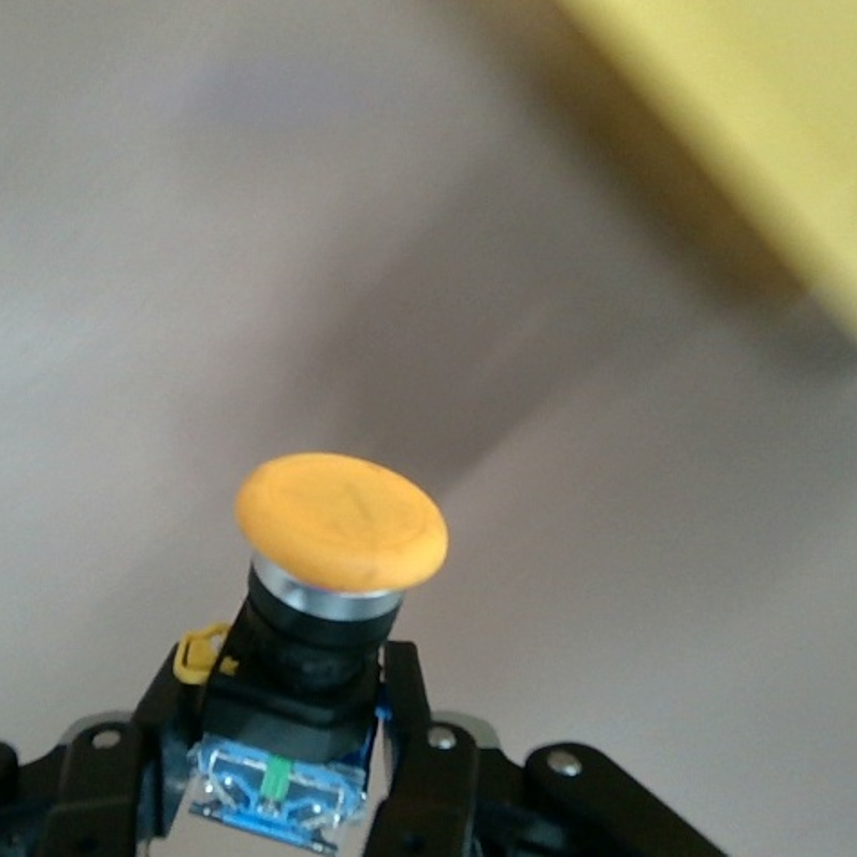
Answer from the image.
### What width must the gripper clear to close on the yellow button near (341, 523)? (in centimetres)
about 3.6cm

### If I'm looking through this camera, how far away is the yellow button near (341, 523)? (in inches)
about 4.7in

